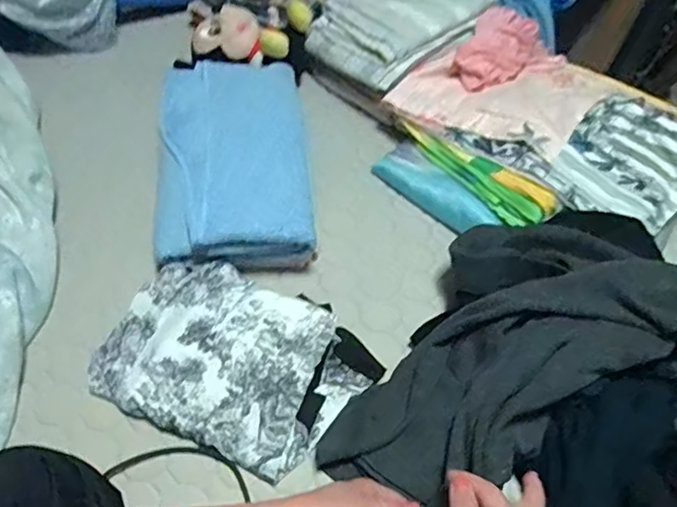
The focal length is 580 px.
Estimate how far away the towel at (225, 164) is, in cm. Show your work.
Edges: (239, 64), (240, 269)
True span ≈ 26.7 cm
Apparent span = √((240 - 239)² + (269 - 64)²) = 205 px
Depth = focal length · true span / apparent span = 580 · 26.7 / 205 = 75.5 cm
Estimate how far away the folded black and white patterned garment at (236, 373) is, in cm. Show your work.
Edges: (127, 311), (340, 412)
True span ≈ 25.5 cm
Apparent span = √((340 - 127)² + (412 - 311)²) = 236 px
Depth = focal length · true span / apparent span = 580 · 25.5 / 236 = 62.7 cm
